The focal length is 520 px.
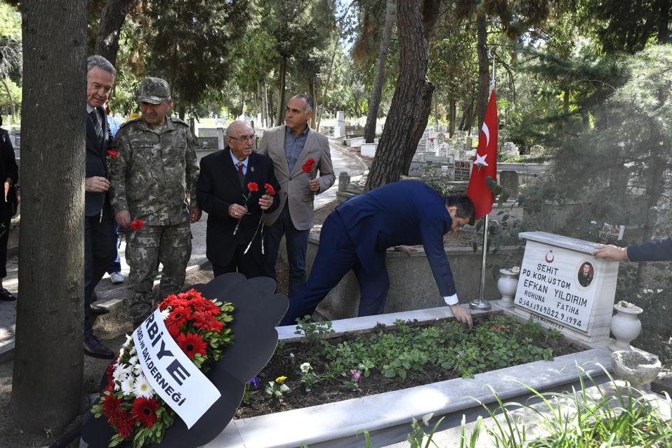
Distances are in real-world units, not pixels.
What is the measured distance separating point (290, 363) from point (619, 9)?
20.9ft

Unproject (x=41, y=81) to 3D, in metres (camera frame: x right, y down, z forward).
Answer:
(-1.40, -0.67, 2.47)

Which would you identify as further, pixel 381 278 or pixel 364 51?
pixel 364 51

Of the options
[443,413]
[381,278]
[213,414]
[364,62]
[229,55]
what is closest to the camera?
[213,414]

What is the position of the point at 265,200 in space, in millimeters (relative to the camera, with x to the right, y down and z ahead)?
(-558, -188, 4099)

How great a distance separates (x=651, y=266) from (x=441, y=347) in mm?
3437

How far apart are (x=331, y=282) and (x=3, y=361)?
232 cm

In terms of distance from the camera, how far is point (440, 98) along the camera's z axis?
34451 millimetres

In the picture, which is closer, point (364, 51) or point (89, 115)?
point (89, 115)

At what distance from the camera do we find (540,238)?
12.9 ft

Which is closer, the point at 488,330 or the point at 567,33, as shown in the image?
the point at 488,330

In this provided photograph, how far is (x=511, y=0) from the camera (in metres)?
13.6

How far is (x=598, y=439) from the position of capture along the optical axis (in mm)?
2297

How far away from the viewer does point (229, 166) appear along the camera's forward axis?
420 cm

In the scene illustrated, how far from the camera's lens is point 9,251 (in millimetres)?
6551

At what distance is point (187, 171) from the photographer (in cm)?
414

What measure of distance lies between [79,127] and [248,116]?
53.5 metres

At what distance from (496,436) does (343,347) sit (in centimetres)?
126

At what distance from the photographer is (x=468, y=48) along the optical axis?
60.9 ft

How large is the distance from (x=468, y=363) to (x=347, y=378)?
749 mm

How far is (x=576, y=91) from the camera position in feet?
18.4

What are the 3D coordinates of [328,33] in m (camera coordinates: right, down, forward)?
(-0.27, -6.68, 18.34)

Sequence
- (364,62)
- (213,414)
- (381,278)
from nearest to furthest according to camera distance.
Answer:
(213,414) < (381,278) < (364,62)
